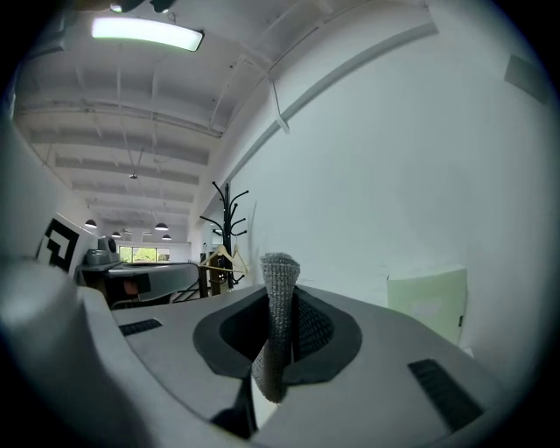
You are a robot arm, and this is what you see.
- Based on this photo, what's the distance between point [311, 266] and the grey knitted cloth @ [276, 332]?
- Around 59.8 cm.
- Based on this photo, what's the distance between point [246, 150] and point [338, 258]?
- Around 120.9 cm.
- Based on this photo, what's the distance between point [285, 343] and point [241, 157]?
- Around 144.9 cm.
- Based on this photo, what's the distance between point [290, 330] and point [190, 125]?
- Around 281.3 cm.
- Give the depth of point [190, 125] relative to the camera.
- Around 169.8 cm.
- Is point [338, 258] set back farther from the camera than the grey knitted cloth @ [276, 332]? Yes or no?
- Yes.
